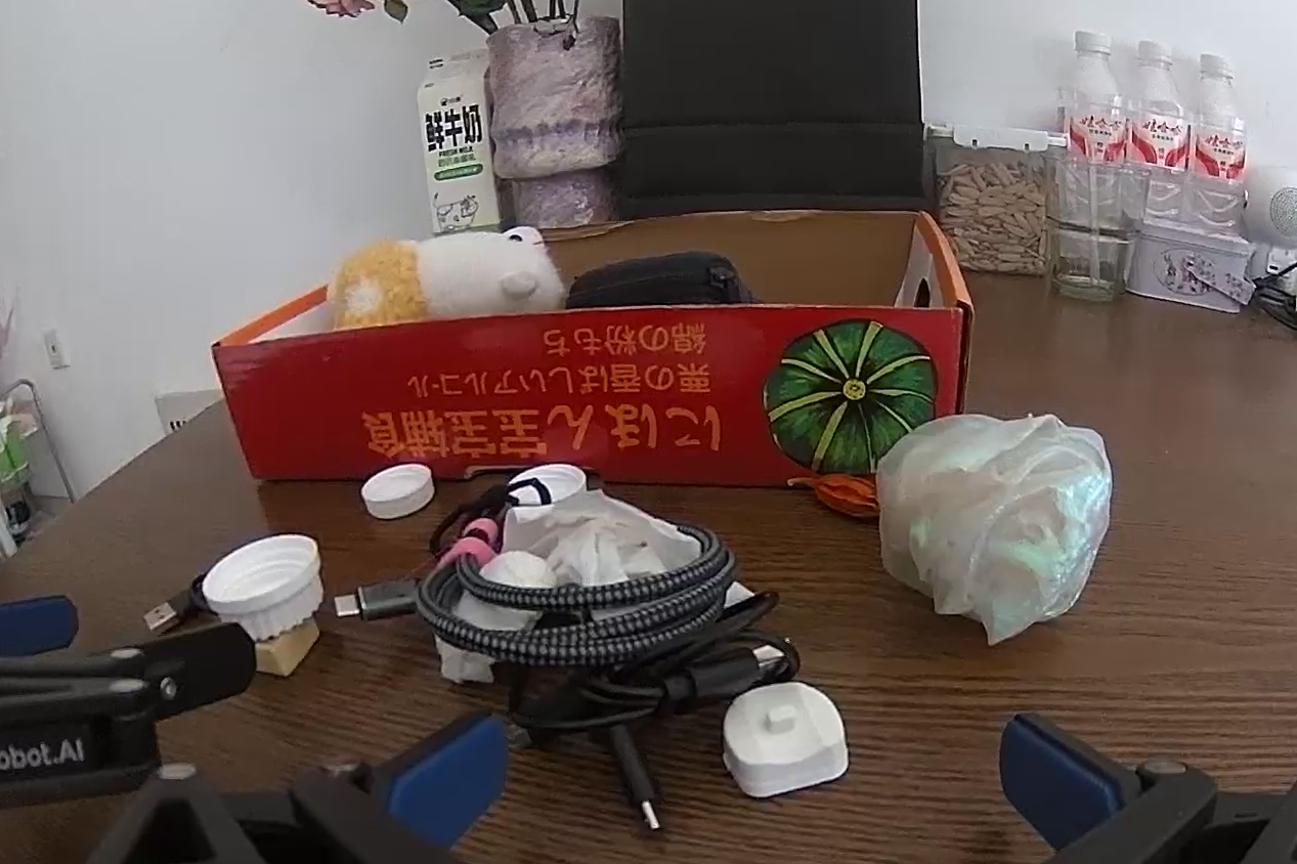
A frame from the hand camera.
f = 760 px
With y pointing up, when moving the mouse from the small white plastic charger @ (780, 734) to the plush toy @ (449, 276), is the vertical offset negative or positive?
Positive.
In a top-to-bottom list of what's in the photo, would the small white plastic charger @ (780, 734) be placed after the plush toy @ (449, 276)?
Yes.
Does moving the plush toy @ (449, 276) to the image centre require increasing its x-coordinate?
Yes.
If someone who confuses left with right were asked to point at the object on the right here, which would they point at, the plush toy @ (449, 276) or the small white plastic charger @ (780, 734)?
The plush toy.
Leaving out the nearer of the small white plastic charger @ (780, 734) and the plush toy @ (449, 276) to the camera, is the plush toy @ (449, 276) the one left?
Yes.
